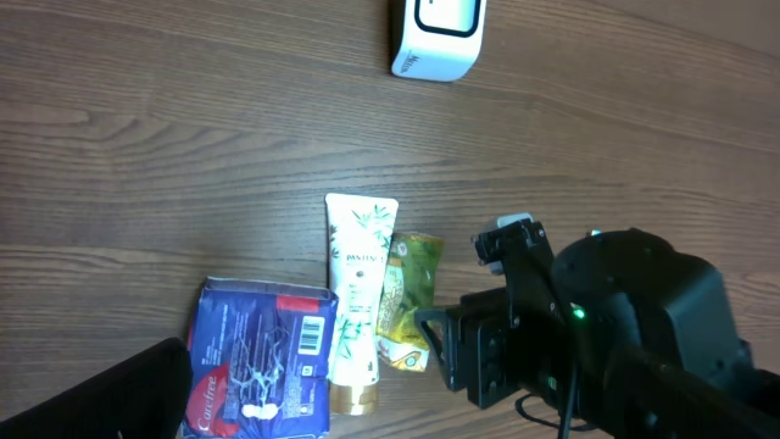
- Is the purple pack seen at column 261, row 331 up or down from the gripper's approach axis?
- In the gripper frame, the vertical direction toward the purple pack seen at column 261, row 331 is down.
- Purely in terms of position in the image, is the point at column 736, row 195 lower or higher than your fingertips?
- The point at column 736, row 195 is higher in the image.
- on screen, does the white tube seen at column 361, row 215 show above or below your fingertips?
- In the image, the white tube seen at column 361, row 215 is above the fingertips.
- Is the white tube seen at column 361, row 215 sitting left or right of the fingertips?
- My answer: left.
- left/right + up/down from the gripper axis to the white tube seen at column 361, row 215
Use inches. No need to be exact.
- To center the white tube seen at column 361, row 215 on the tool axis, the gripper moves 1 inch left and 4 inches down.
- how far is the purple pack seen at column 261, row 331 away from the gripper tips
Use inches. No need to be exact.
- 11 inches.
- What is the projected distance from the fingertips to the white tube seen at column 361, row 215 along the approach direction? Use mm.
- About 302 millimeters along the axis.
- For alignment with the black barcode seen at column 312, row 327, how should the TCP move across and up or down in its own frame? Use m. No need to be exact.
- It's 0.07 meters left and 0.17 meters down in the gripper's frame.
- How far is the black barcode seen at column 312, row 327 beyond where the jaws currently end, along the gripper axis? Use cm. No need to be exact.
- Still 20 centimeters.
